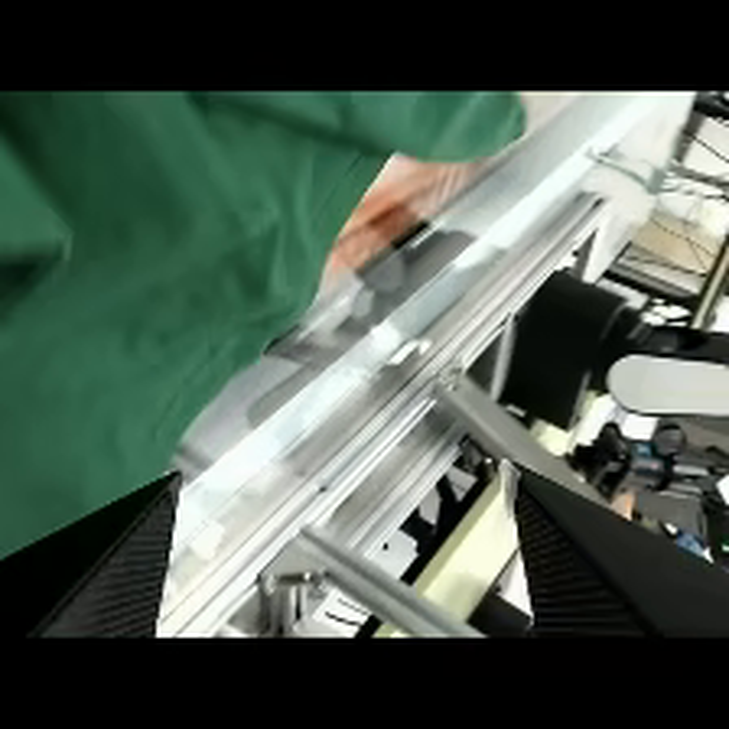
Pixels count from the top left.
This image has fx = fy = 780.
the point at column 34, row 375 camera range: 274 mm
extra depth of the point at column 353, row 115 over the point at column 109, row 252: 73 mm
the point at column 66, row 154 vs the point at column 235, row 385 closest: the point at column 66, row 154
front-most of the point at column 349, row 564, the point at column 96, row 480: the point at column 96, row 480
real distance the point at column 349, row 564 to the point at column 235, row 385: 133 mm
